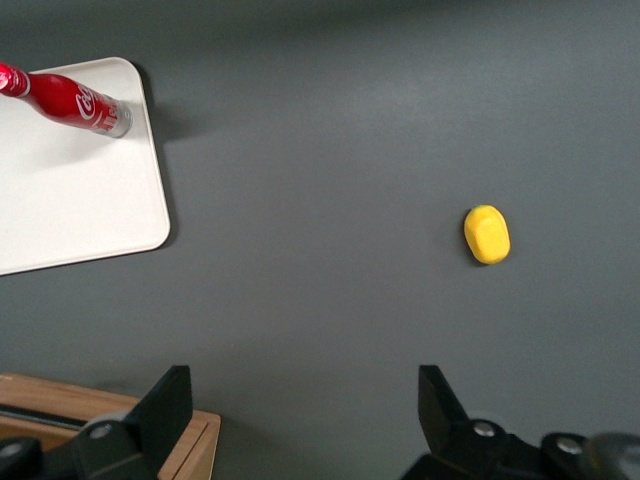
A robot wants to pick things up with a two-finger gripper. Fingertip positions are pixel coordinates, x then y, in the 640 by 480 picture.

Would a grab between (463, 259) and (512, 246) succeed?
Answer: Yes

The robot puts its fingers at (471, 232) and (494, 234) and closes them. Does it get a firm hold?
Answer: No

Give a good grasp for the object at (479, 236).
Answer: [[455, 231], [510, 234]]

